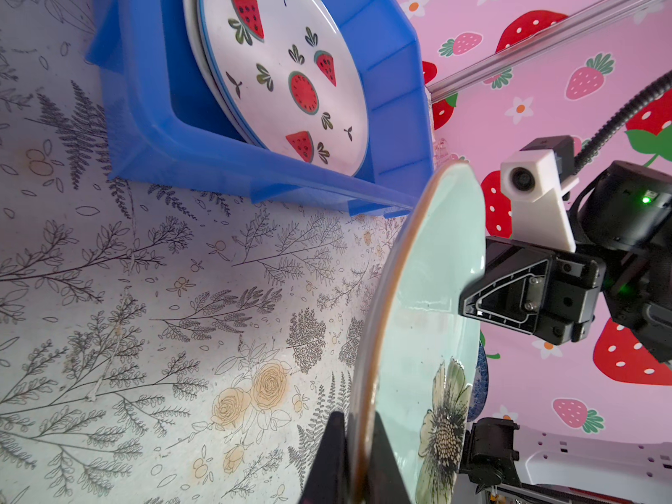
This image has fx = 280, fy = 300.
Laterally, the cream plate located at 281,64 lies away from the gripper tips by 6.8cm to the left.
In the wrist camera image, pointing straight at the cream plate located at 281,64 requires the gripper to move up.
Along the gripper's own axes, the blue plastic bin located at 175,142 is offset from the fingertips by 7.6cm to the left, 7.7cm up and 7.0cm forward.
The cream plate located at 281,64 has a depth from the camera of 27.4cm.
